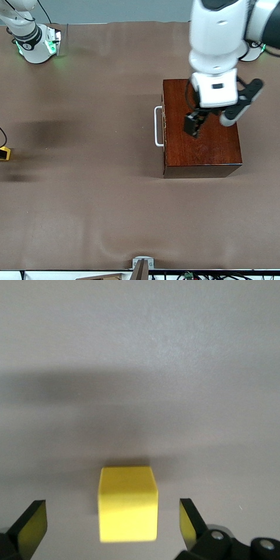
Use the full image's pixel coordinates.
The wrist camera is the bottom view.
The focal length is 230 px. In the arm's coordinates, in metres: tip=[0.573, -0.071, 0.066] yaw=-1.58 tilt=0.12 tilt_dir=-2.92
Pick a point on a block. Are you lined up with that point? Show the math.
Block: at (127, 501)
Where the gripper would land: (113, 484)
Error right in the picture ≈ 0.011 m
Error up in the picture ≈ -0.010 m
Picture right, in the arm's axes = (cos(yaw), sin(yaw)) = (cos(-1.58), sin(-1.58)) = (-0.009, -1.000)
Picture up, in the arm's axes = (-sin(yaw), cos(yaw)) = (1.000, -0.009)
Move = error right × picture right + error up × picture up = 0.011 × (-0.009, -1.000) + (-0.010) × (1.000, -0.009) = (-0.010, -0.011) m
Target = tip + move = (0.573, -0.071) + (-0.010, -0.011) = (0.563, -0.082) m
Distance to move = √((-0.010)² + (-0.011)²) = 0.015 m
Lined up (within 0.02 m)? 0.015 < 0.02, so yes
